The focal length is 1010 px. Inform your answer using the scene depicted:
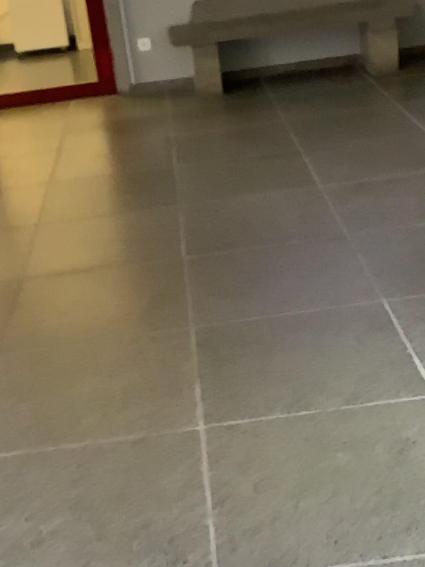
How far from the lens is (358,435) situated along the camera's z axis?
9.34ft

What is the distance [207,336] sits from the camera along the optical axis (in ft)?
11.5

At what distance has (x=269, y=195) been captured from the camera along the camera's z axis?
4.80 metres

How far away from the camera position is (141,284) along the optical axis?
13.1ft

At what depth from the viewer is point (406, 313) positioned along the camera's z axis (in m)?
3.50

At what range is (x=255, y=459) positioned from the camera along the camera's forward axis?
2803mm

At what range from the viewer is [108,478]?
281 cm

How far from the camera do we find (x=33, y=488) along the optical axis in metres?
2.80
